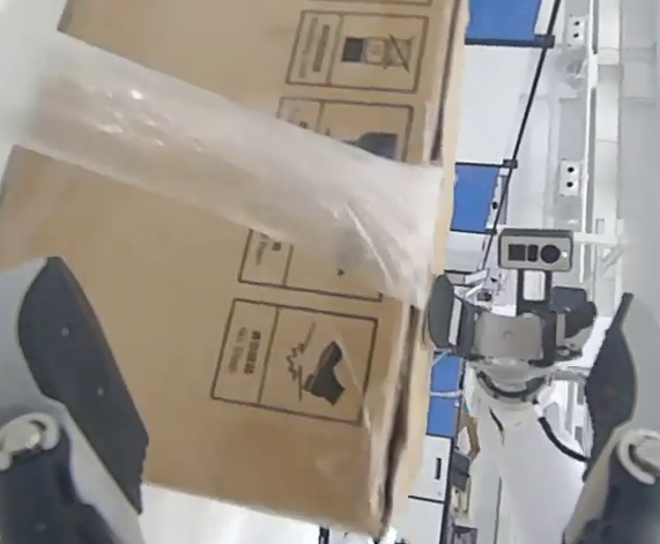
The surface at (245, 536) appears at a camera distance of fifty-four centimetres.
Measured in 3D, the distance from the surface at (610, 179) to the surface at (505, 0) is three hundred eighty-four centimetres.
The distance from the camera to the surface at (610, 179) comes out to five hundred ninety-two centimetres.
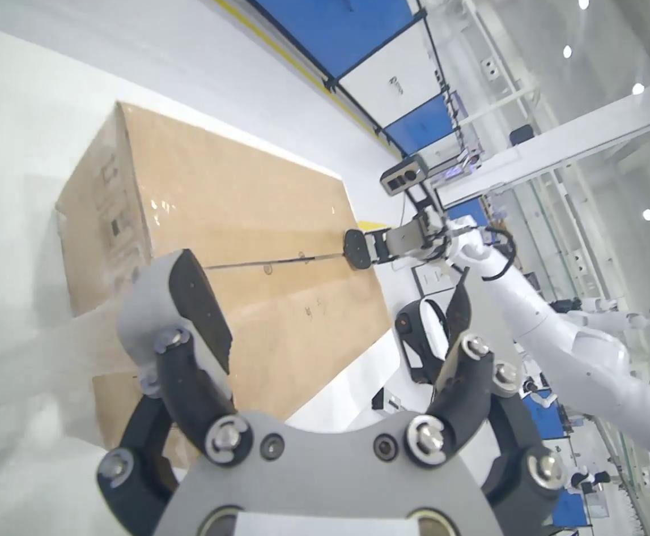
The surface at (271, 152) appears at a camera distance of fifty-seven centimetres.
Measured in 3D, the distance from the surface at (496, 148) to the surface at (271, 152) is seven hundred eighty centimetres.
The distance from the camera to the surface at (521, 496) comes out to six centimetres.
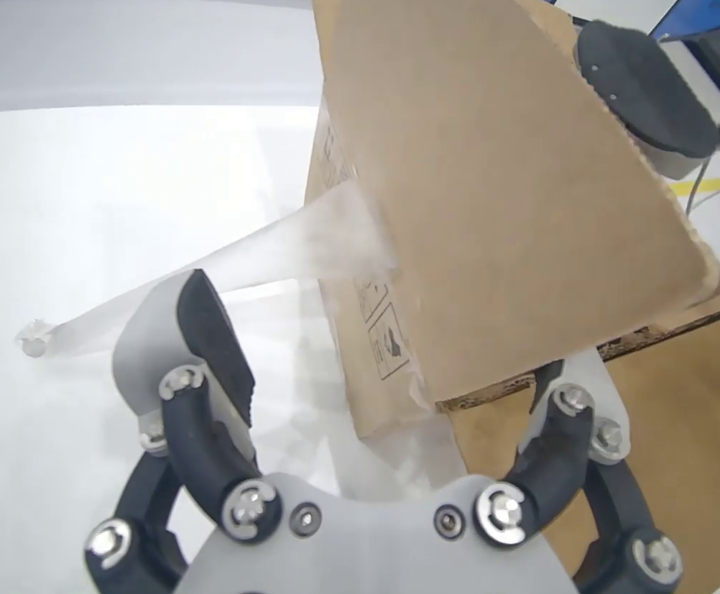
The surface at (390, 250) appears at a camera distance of seventeen centimetres.
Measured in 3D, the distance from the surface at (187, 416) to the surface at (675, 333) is twenty-nine centimetres.
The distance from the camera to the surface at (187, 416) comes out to seven centimetres.
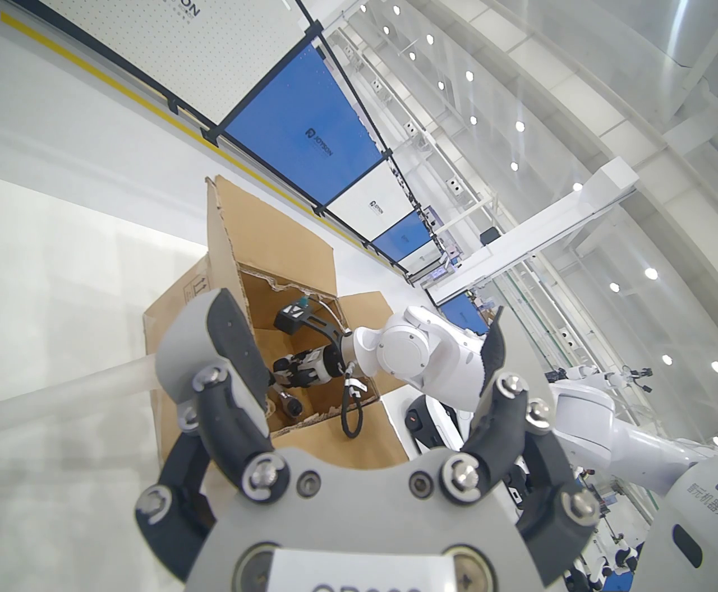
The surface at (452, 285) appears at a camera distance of seven hundred forty-seven centimetres.
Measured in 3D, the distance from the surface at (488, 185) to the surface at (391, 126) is three hundred twenty-nine centimetres.
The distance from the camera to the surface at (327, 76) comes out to two hundred six centimetres.
